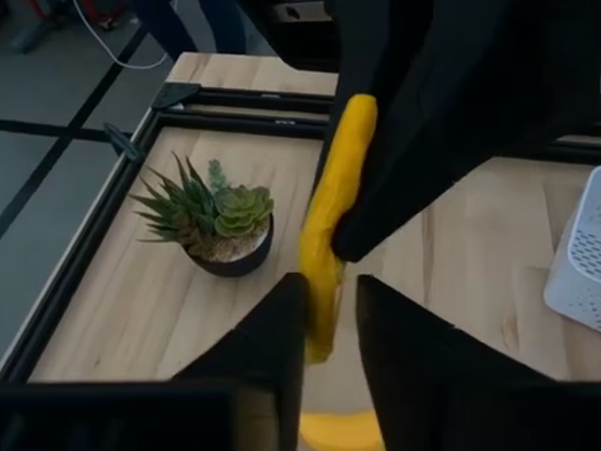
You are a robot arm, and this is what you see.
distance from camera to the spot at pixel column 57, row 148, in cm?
193.0 cm.

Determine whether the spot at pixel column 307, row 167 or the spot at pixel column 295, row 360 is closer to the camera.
The spot at pixel column 295, row 360.

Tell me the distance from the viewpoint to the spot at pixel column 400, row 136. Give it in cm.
9.9 cm.

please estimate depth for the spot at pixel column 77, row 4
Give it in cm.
239.5 cm.

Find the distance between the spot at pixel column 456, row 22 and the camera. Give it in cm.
9.6 cm.

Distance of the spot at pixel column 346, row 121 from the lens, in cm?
10.2 cm.

